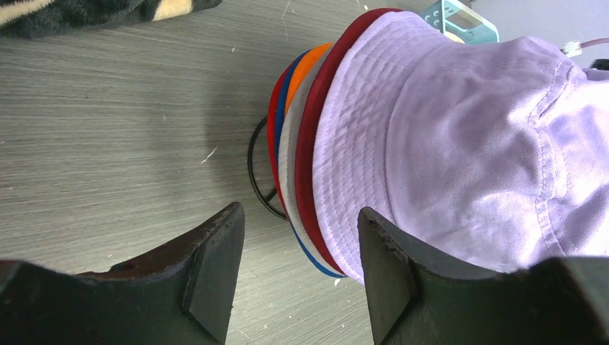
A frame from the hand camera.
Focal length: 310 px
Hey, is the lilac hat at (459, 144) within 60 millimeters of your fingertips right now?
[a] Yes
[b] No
[b] No

